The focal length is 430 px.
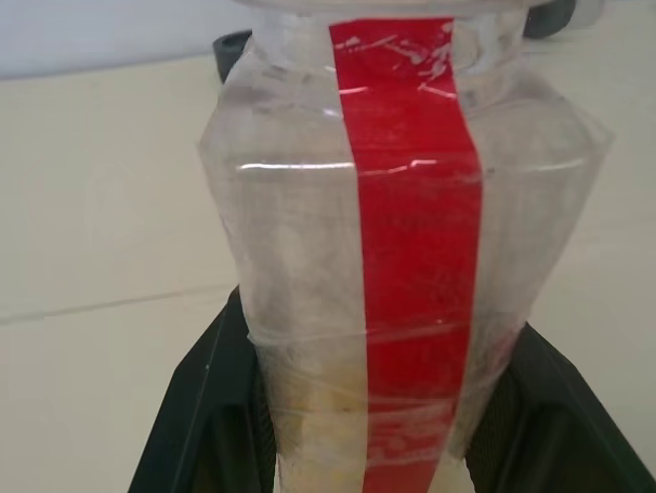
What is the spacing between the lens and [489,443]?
0.066 metres

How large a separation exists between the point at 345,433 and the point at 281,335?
0.72 inches

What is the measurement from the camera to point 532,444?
0.204ft

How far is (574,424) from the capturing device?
6.1 cm

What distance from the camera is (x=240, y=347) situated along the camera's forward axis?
0.211 ft

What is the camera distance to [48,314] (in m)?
0.211

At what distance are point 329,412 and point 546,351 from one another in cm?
3.5

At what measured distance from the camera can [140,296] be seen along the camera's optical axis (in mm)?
215

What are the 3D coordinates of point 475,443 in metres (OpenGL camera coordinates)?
(0.024, -0.032, -0.069)

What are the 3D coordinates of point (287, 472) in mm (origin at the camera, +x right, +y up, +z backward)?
(-7, -39, -74)

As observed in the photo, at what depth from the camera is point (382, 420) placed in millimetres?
64

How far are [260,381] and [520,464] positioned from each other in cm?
4.0

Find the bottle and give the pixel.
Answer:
[408, 255]

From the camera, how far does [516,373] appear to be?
0.064 m

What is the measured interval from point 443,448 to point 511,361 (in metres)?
0.017
